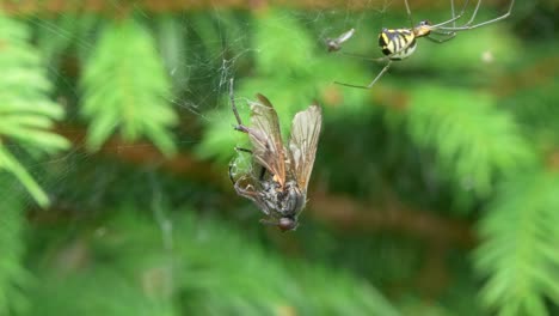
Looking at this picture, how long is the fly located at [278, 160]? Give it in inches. 0.4
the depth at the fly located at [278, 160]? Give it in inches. 3.7
